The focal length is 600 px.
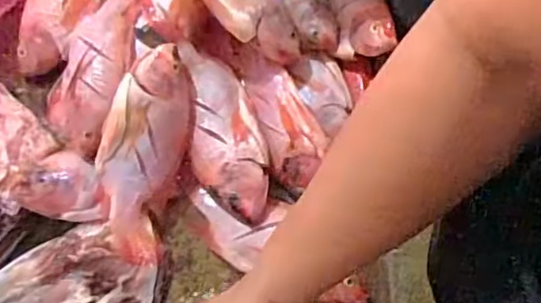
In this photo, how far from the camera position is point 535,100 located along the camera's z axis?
27.9 centimetres

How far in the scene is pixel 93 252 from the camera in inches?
21.83

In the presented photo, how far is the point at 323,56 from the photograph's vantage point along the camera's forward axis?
2.057 ft

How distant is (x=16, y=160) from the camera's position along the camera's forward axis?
564mm

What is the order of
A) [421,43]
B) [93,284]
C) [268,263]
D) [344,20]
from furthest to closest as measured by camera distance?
[344,20] > [93,284] > [268,263] > [421,43]

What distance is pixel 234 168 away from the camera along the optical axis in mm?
576

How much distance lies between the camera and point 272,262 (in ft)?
1.207

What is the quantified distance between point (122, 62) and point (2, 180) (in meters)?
0.158

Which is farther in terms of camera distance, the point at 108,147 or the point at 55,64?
the point at 55,64

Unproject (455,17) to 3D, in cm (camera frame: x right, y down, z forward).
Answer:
(8.5, -6.2, 27.3)

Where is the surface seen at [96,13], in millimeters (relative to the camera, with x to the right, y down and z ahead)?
(-177, -140, 604)

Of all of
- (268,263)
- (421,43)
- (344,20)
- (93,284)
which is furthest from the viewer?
(344,20)

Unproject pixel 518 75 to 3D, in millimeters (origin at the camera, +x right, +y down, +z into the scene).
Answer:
(113, -35, 272)

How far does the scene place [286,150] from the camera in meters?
0.579

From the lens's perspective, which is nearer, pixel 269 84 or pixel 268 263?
pixel 268 263

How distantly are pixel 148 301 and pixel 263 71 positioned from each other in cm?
25.3

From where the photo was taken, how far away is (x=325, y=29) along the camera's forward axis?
611mm

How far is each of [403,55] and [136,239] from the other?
35.7 cm

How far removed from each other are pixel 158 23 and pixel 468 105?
0.392m

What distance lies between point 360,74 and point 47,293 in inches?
14.80

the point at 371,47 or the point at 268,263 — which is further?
the point at 371,47

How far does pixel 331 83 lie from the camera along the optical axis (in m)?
0.613

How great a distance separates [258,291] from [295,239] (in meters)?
0.042
